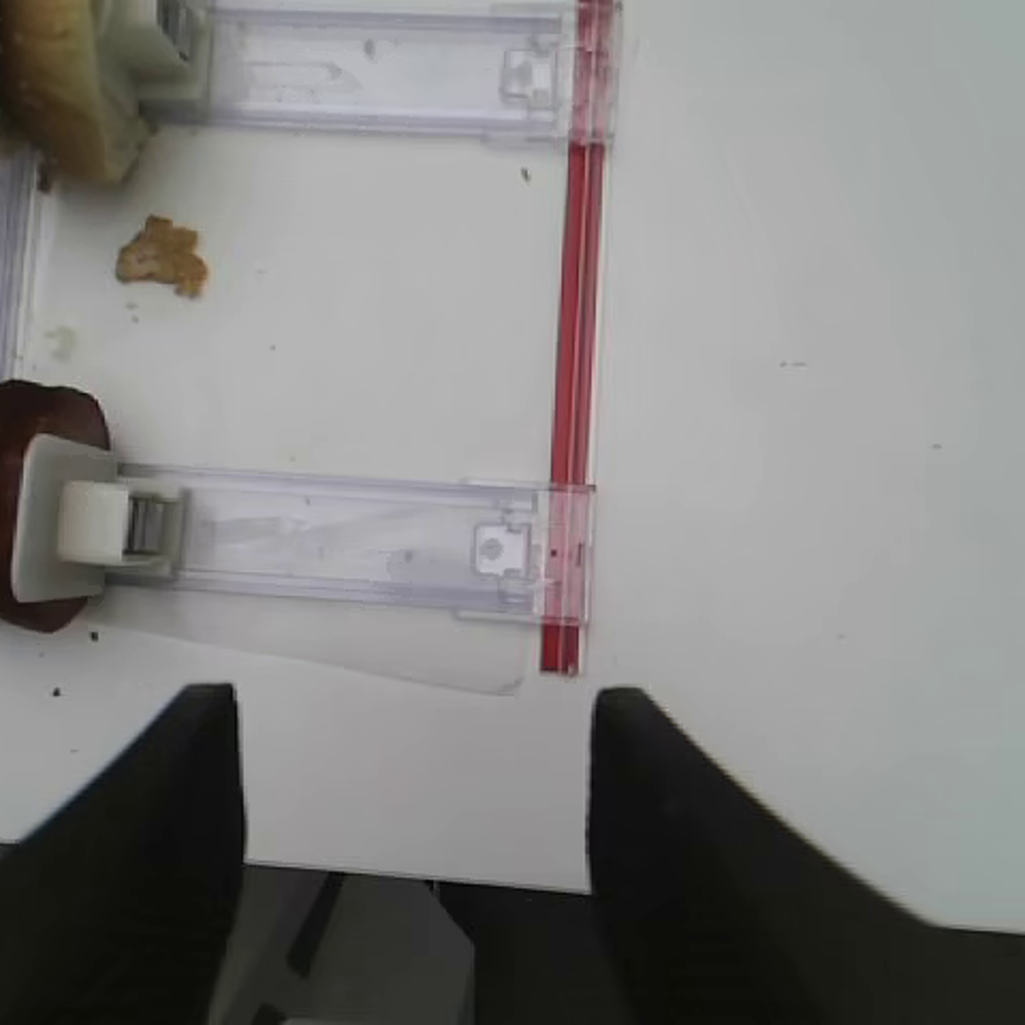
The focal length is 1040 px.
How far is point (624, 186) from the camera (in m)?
0.292
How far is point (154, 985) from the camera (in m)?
0.086
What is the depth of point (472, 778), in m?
0.282
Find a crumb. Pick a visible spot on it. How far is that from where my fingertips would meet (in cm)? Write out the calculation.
Where the fingertips would meet: pixel (416, 768), depth ~ 11.9 cm
Crumb: pixel (163, 255), depth ~ 29.8 cm
Forward = object depth - fingertip depth = 29.8 - 11.9 = 17.9 cm
Right of the fingertips ~ -7.2 cm
Down from the fingertips ~ -9.7 cm
Straight-line distance = sqrt(forward**2 + right**2 + down**2) = sqrt(17.9**2 + (-7.2)**2 + (-9.7)**2) = 21.6 cm
